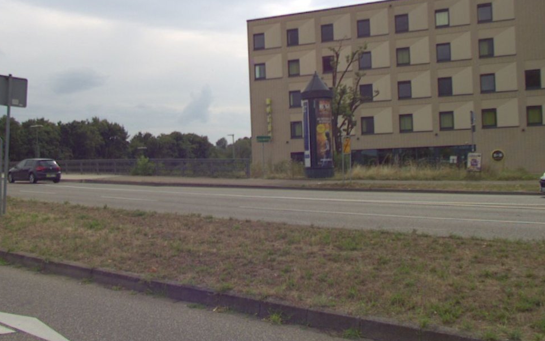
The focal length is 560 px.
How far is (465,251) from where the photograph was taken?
6809 mm

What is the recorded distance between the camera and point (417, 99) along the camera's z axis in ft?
161

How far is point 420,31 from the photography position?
48830mm

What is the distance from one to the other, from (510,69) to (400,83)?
813 centimetres

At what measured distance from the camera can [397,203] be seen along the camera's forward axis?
1607 centimetres

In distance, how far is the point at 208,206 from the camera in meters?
14.8

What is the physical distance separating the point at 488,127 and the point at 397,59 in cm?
889

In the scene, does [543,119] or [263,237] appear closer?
[263,237]

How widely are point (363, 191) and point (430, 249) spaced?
1583 centimetres

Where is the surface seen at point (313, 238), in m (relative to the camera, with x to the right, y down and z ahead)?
(0.53, 0.90, 7.90)

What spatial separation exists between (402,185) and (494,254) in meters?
17.4

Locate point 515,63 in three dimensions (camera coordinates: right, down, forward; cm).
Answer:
(1876, -820, 4709)

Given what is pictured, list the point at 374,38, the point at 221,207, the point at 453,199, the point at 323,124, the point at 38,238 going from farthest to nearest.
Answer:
the point at 374,38 > the point at 323,124 > the point at 453,199 > the point at 221,207 > the point at 38,238

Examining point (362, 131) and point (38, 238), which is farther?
point (362, 131)

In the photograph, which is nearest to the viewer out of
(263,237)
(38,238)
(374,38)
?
(263,237)

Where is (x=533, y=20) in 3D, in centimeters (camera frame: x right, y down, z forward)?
(1997, -1131, 4668)

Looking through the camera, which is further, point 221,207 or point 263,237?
point 221,207

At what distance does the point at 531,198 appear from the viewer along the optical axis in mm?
18378

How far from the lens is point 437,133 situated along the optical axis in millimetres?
48705

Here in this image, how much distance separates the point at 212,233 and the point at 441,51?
156 ft

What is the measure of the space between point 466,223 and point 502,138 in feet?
130

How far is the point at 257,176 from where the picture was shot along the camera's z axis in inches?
1255

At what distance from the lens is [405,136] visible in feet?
162
